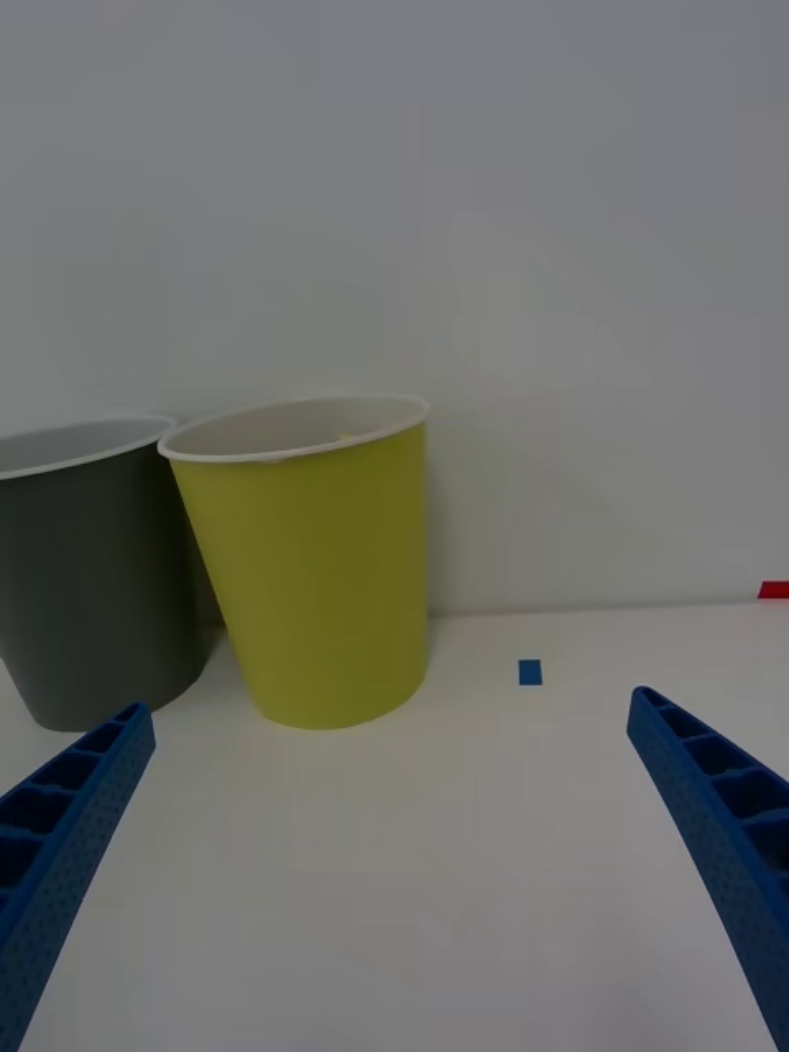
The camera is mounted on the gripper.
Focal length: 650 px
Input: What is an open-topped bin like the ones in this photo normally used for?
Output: Holding trash or waste
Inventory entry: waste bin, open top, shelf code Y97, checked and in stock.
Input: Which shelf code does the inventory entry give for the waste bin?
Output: Y97
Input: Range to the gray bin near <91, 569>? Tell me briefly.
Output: 47.4 centimetres from the camera.
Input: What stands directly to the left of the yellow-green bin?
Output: A dark gray bin with a pale rim stands directly to its left.
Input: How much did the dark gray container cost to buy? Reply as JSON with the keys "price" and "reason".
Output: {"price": null, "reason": "The photo doesn't show what the container cost."}
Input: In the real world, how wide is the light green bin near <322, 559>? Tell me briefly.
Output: About 16.6 centimetres.
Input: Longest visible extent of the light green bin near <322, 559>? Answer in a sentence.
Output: I make the light green bin near <322, 559> about 27.7 centimetres.
